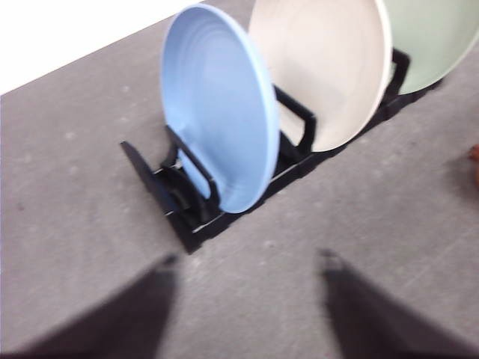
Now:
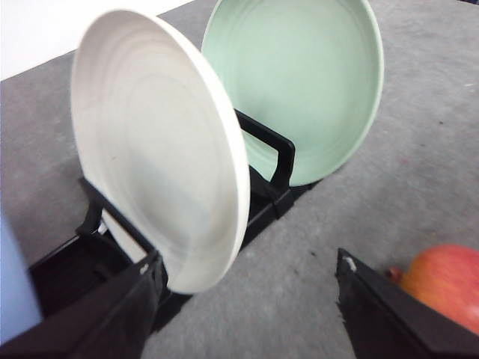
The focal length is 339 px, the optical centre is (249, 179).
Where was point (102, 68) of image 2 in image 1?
out of view
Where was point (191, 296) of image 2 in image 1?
[322, 162]
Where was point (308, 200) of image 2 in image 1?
[411, 109]
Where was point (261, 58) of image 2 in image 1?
out of view
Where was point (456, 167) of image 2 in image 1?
out of view
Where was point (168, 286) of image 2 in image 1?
[312, 147]
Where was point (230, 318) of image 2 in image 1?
[350, 176]
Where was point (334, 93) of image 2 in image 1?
[445, 18]
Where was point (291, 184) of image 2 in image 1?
[400, 92]
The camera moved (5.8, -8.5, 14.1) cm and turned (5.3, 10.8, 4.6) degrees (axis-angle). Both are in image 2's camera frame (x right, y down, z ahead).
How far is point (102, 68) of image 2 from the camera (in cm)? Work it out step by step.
Same point in image 1: out of view, so can't triangulate
Depth by eye ≈ 27.4 cm
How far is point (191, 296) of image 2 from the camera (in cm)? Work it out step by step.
Same point in image 1: (322, 162)
Lens distortion: small
Without the rotation = (322, 162) rotated by (-5.3, -10.8, -4.6) degrees = (257, 190)
Shift in y = 190 − 296 = -106 px
Pixels from centre = 190 − 179 = 11 px
Depth = (focal length × move down − pixels from centre × move ahead) ÷ shift = (339 × (-8.5) − 11 × 14.1) ÷ (-106) = (-2881.5 − 155.1) ÷ (-106) = -3036.6 ÷ (-106) = 28.6 cm
